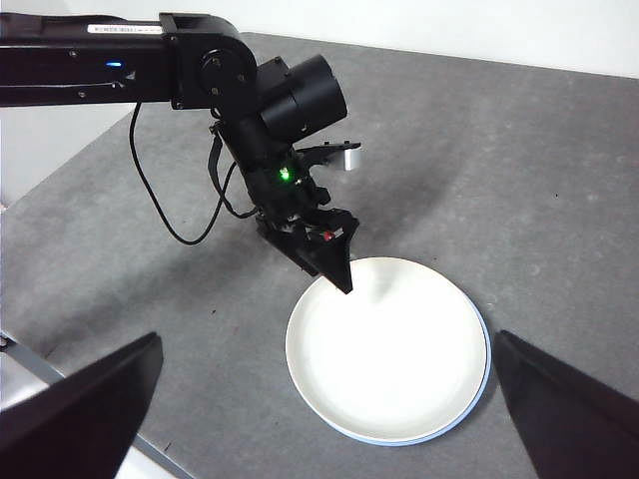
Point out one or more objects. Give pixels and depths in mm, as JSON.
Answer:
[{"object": "white plate", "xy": [390, 350], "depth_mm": 483}]

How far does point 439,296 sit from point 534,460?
407mm

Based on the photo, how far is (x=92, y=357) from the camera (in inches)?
21.43

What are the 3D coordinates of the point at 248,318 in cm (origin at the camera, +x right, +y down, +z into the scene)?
(-9.5, 9.7, 54.0)

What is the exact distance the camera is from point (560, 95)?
0.703 meters

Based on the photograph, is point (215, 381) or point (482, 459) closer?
point (482, 459)

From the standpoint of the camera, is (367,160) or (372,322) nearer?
(372,322)

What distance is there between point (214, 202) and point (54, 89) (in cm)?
38.6

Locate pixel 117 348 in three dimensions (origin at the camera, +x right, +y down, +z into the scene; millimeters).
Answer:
(-254, 134, 547)

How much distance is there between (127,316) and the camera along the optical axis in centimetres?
57.4

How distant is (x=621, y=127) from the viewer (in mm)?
634

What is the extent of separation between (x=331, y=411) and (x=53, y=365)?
0.351 meters

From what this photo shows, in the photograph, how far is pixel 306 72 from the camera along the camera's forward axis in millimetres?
370

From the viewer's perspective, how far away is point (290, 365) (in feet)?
1.530

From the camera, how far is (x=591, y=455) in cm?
8.4

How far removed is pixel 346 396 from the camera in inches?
17.99

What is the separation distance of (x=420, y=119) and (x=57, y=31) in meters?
0.546

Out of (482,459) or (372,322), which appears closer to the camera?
(482,459)
